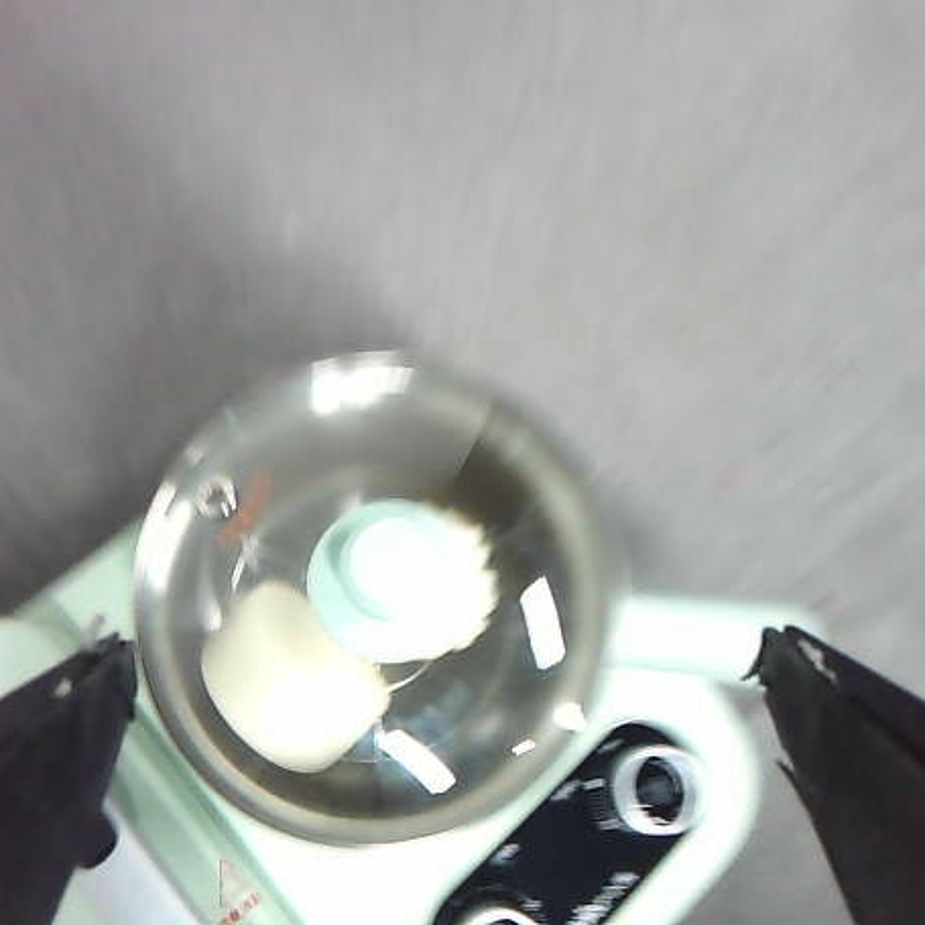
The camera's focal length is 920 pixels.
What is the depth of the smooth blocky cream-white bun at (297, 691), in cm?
30.1
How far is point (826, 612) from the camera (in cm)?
46.5
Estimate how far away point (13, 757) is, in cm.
9.4
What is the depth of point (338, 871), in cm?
34.4
